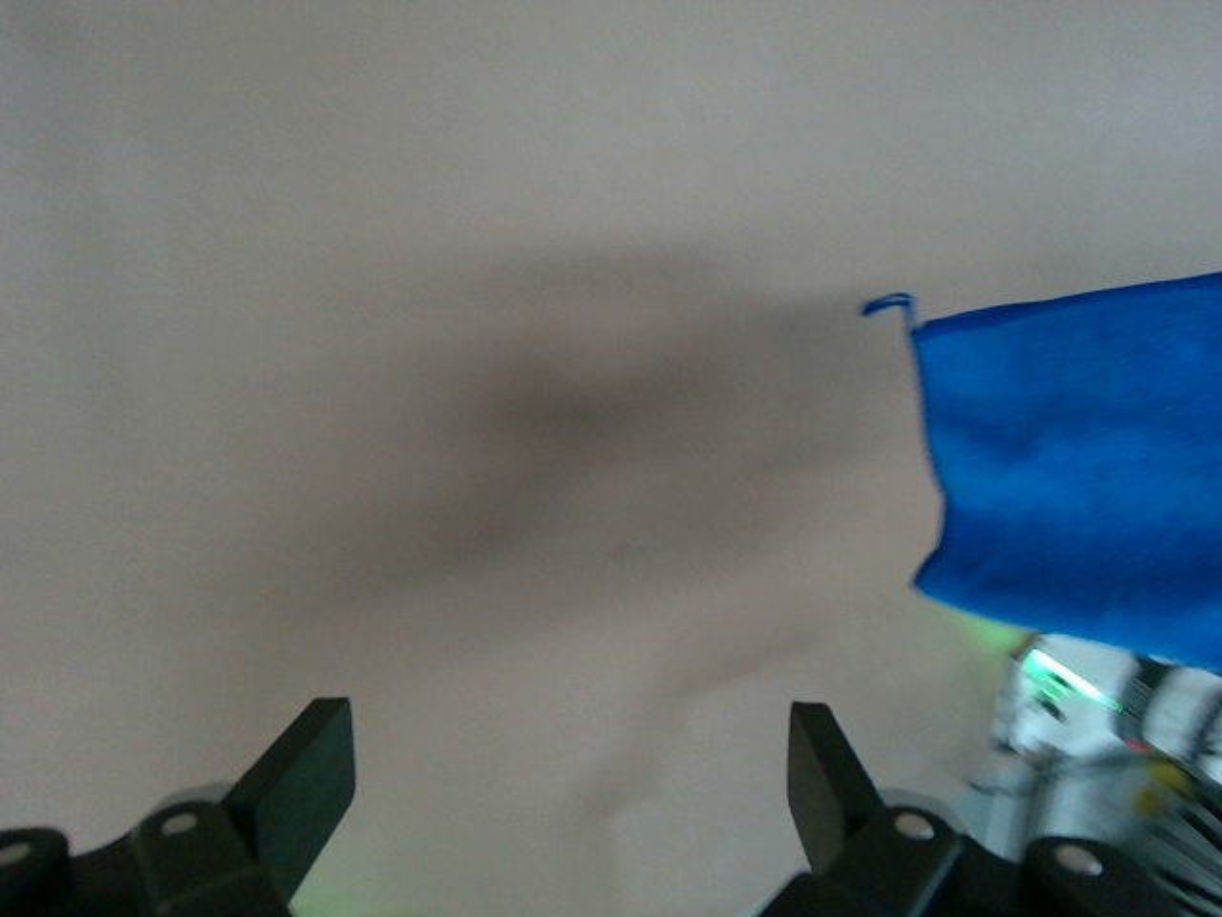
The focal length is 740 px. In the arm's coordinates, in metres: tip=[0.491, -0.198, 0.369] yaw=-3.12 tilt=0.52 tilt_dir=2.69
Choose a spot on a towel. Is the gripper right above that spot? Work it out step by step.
Towel: pixel (1077, 467)
Where the gripper would land: (337, 403)
Gap right in the picture ≈ 0.307 m
Gap up in the picture ≈ -0.008 m
Picture right, in the arm's axes = (cos(yaw), sin(yaw)) = (cos(-3.12), sin(-3.12)) = (-1.000, -0.022)
Picture up, in the arm's axes = (-sin(yaw), cos(yaw)) = (0.022, -1.000)
Move = gap right × picture right + gap up × picture up = 0.307 × (-1.000, -0.022) + (-0.008) × (0.022, -1.000) = (-0.307, 0.001) m
New position = tip + move = (0.491, -0.198) + (-0.307, 0.001) = (0.184, -0.197) m
Distance to move = √((-0.307)² + 0.001²) = 0.307 m
Lined up (within 0.02 m)? 0.307 ≥ 0.02, so no
